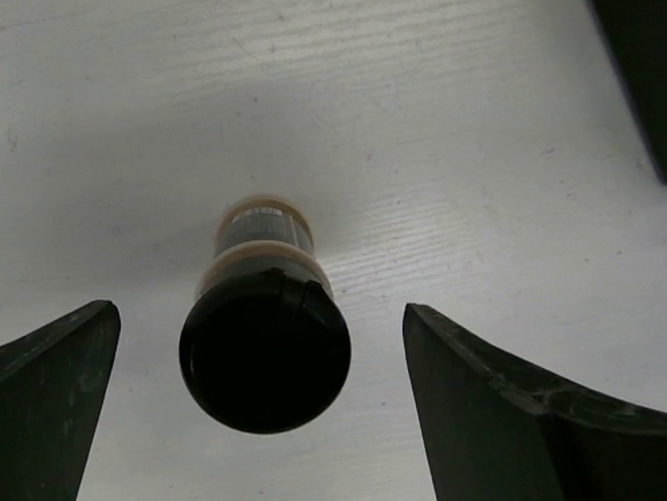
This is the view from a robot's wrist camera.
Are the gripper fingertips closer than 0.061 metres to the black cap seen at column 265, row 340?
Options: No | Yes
Yes
